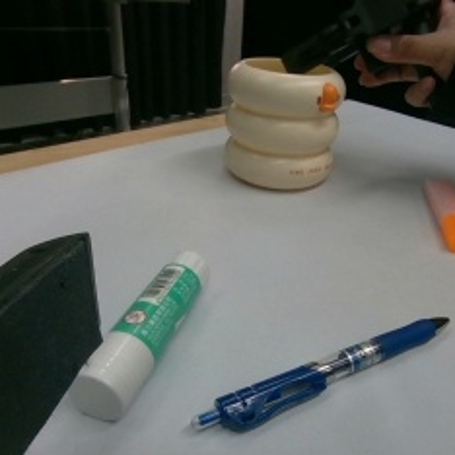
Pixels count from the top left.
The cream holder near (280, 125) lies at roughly 34 cm from the camera.
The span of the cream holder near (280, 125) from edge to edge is 9 cm.
